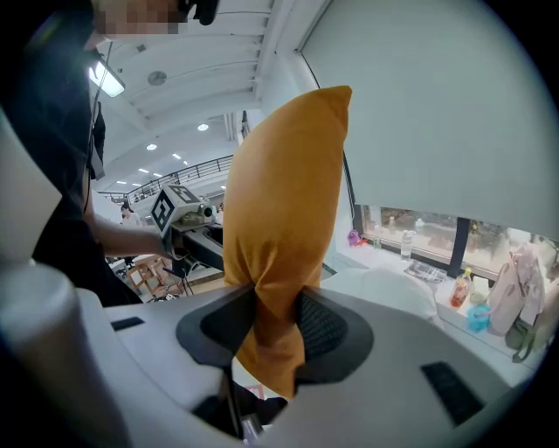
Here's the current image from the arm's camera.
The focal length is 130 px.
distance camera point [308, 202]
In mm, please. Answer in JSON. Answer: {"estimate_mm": 94}
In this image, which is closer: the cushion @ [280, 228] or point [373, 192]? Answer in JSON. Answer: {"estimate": "cushion @ [280, 228]"}
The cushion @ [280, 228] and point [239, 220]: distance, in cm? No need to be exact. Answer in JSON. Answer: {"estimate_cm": 4}
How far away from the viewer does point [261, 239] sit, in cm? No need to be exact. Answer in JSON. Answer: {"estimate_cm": 10}
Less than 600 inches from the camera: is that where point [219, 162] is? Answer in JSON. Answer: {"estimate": true}
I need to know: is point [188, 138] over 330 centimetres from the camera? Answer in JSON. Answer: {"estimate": true}
